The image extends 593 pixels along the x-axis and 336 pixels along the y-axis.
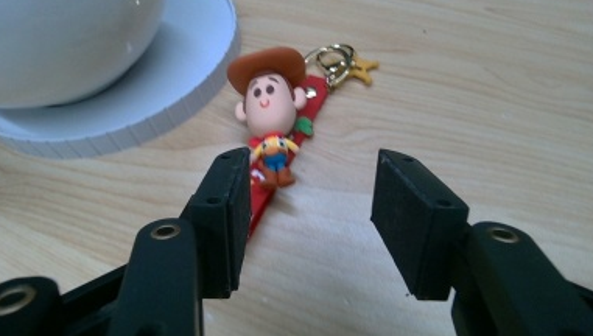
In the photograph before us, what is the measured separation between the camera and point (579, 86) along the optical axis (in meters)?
0.195

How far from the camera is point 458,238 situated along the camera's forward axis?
7.4 centimetres

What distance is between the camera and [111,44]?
0.464ft

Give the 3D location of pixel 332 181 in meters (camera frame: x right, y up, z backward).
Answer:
(0.017, -0.006, -0.165)

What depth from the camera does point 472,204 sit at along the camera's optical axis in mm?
158

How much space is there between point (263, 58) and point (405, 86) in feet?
0.284

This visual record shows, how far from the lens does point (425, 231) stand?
2.94 inches

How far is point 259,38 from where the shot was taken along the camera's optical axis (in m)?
0.222

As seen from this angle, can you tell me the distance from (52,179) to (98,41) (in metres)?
0.079

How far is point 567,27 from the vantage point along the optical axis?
0.222m

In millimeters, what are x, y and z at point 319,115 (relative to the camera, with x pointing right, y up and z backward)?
(13, 29, -186)

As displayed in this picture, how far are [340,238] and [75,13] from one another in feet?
0.451

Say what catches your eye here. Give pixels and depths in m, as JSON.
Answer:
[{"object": "cowboy-figure keychain", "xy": [273, 125], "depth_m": 0.156}]

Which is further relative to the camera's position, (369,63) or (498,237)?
(369,63)

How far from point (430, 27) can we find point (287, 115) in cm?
13.3

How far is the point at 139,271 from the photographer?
0.188 ft

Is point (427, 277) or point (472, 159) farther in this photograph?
point (472, 159)

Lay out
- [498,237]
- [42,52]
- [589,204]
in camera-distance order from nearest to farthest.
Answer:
[498,237] < [42,52] < [589,204]
